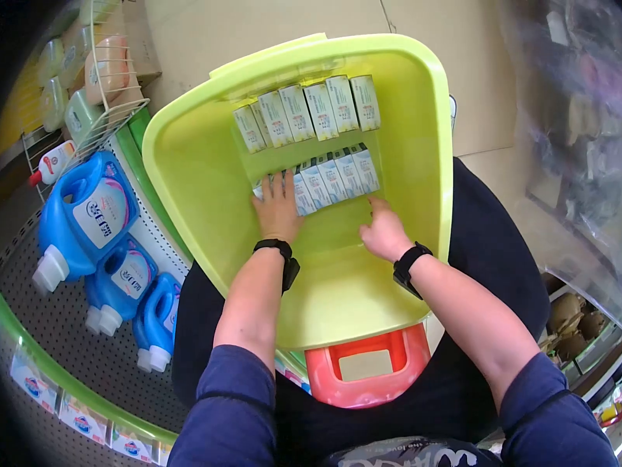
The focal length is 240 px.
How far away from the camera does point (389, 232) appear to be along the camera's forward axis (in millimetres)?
353

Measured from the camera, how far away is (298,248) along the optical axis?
67.6 cm

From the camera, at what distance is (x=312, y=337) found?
1.554ft

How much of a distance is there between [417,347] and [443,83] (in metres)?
0.501

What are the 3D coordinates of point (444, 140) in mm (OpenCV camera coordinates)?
(153, -112, 233)

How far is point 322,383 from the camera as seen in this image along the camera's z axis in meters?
0.433

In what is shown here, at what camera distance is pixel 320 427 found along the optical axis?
0.299m

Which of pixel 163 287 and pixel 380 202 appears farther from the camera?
pixel 163 287

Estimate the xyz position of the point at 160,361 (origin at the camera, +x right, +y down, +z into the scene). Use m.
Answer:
(-0.352, 0.275, 0.402)

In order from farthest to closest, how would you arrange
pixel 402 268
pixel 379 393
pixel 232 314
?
pixel 379 393 > pixel 402 268 > pixel 232 314

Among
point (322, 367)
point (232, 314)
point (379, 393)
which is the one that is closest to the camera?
point (232, 314)

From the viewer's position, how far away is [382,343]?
2.273 ft

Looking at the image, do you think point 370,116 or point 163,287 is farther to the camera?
point 163,287

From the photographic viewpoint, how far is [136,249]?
45.3 cm

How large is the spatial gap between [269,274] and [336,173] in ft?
0.808

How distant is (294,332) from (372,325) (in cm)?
17.1

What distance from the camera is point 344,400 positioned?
398mm

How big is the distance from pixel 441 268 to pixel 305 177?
12.52 inches

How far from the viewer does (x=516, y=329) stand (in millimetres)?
167

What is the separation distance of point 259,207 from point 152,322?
360 millimetres

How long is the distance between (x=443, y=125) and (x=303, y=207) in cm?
34.7

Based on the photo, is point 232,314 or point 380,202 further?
point 380,202

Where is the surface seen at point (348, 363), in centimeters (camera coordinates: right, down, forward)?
(21.4, 80.5, 131.8)
